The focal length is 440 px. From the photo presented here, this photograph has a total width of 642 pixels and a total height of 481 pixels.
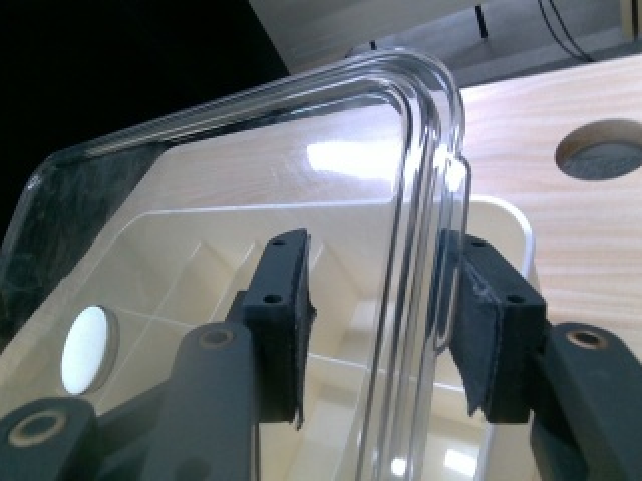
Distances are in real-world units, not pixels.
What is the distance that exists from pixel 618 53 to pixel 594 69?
114.1cm

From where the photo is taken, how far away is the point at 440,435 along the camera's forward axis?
0.628 ft

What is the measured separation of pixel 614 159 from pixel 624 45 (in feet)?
4.039

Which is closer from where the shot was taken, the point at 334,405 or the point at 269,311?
the point at 269,311

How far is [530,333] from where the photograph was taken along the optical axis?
0.074 meters

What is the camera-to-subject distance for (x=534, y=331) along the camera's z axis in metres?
0.073

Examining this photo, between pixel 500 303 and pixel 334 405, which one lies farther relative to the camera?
pixel 334 405

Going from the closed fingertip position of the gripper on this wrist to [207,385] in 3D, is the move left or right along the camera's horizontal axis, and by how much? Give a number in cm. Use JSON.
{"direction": "left", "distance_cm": 2.8}

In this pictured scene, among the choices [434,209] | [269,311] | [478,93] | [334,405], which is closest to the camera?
[269,311]

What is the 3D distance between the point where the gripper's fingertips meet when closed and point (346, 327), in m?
0.139

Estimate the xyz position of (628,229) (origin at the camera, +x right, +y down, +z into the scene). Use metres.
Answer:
(0.149, -0.005, 0.205)

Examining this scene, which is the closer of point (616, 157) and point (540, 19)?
point (616, 157)

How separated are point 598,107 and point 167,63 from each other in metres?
1.326

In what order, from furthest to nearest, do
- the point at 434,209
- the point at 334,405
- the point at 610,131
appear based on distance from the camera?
1. the point at 610,131
2. the point at 334,405
3. the point at 434,209

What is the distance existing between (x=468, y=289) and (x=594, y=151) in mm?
228

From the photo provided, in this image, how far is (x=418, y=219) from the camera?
97 millimetres

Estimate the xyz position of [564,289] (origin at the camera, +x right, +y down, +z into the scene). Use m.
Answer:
(0.117, 0.024, 0.204)

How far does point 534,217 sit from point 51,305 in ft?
0.955

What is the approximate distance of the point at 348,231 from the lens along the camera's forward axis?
0.697 ft

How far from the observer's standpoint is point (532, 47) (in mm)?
1352

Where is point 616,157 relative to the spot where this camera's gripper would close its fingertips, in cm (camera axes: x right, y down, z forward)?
(15.7, -5.6, 13.1)

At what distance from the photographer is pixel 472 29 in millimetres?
1596

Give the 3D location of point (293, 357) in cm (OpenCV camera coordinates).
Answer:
(-0.5, 2.1, 7.7)

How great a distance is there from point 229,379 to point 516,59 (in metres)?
1.563

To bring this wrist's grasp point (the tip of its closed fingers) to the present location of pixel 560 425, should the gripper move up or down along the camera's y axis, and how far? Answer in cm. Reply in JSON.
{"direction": "down", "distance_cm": 2.0}

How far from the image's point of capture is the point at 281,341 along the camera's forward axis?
7.5 centimetres

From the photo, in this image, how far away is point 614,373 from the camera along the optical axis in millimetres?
62
